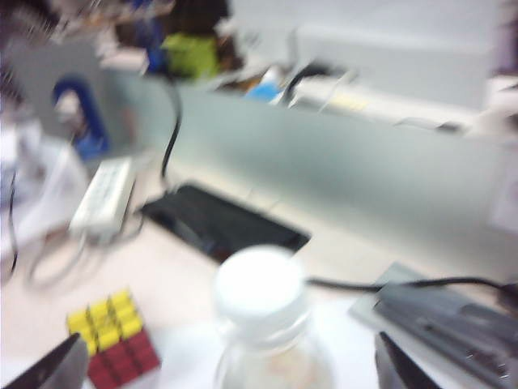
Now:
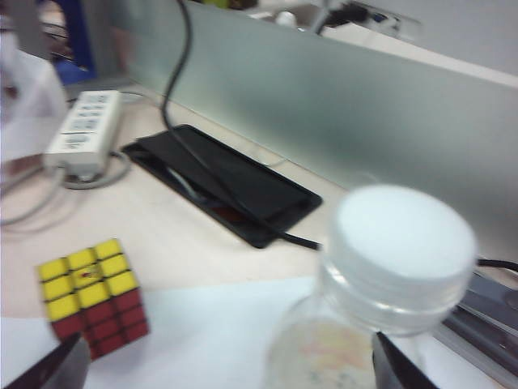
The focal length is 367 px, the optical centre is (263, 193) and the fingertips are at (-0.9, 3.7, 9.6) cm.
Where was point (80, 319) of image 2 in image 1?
[101, 360]
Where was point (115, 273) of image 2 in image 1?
[126, 319]
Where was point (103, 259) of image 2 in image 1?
[116, 309]
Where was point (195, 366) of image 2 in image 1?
out of view
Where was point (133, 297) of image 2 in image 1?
[142, 338]
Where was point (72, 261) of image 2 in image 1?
[93, 312]
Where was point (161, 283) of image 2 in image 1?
[169, 323]
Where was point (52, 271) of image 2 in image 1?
[78, 321]
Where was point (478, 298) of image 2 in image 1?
[438, 314]
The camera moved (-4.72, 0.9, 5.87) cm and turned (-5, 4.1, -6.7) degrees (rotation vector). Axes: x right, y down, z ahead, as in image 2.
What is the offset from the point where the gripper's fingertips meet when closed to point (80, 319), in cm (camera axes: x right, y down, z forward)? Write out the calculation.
Match in image 1: (101, 360)
Lens distortion: small
Corrected for the turn = (101, 360) rotated by (5, -4.1, 6.7) degrees = (58, 307)
Shift in x = 58 - 80 = -22 px
Pixels from centre = 58 - 263 = -205 px
Depth = (focal length * move right - pixels from centre * move ahead) / shift = (367 * (-4.72) - (-205) * 5.87) / (-22) = (-1732.24 - (-1203.35)) / (-22) = -528.89 / (-22) = 24.0 cm
Right of the camera = (x - centre x) * depth / focal length = (80 - 263) * 24.0 / 367 = -12.0 cm
Down from the camera = (y - centre y) * depth / focal length = (319 - 193) * 24.0 / 367 = 8.2 cm
From the fingertips = (right, down, depth) - fingertips = (-12.0, 8.2, 24.0) - (-0.9, 3.7, 9.6) = (-11.1, 4.5, 14.4) cm
Would the fingertips close on that exact spot? no
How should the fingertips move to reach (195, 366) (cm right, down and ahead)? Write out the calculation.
Match in image 1: out of view, so can't triangulate
Depth by eye: about 27.2 cm
Right of the camera = (x - centre x) * depth / focal length = (195 - 263) * 27.2 / 367 = -5.0 cm
Down from the camera = (y - centre y) * depth / focal length = (366 - 193) * 27.2 / 367 = 12.8 cm
From the fingertips = (right, down, depth) - fingertips = (-5.0, 12.8, 27.2) - (-0.9, 3.7, 9.6) = (-4.1, 9.1, 17.6) cm
Would the fingertips close on that exact spot? no
